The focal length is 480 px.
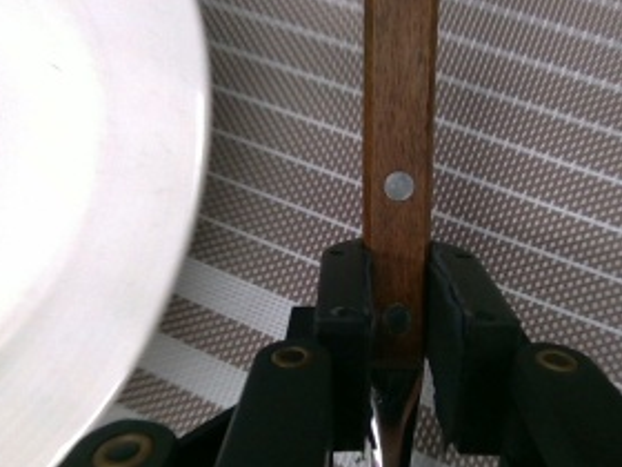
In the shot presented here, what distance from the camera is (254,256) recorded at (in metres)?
0.143

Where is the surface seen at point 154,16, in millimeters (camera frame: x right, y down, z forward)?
(-39, -54, 124)

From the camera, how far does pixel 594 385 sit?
0.057 metres

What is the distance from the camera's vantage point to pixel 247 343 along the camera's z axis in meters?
0.138

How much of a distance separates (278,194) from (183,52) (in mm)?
47

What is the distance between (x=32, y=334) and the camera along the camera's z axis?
0.129 metres

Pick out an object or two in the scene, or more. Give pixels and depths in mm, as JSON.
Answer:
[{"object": "striped placemat", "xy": [600, 145], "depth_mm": 129}, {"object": "wooden-handled fork", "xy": [400, 110], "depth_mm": 81}, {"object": "white plate", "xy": [9, 201], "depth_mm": 153}]

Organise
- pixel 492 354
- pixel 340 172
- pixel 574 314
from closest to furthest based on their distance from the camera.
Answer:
pixel 492 354 < pixel 574 314 < pixel 340 172

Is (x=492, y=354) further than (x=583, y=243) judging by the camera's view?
No

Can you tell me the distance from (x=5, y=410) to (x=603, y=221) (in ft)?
0.515

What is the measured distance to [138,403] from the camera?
14.1 cm

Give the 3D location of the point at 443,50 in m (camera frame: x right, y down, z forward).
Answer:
(0.040, -0.056, 0.145)

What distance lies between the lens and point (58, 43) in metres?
0.152

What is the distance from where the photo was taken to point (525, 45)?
140 millimetres

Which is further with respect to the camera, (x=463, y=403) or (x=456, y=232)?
(x=456, y=232)

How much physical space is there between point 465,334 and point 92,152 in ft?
0.399

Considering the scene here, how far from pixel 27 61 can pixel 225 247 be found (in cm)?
8.7

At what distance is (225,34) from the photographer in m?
0.161
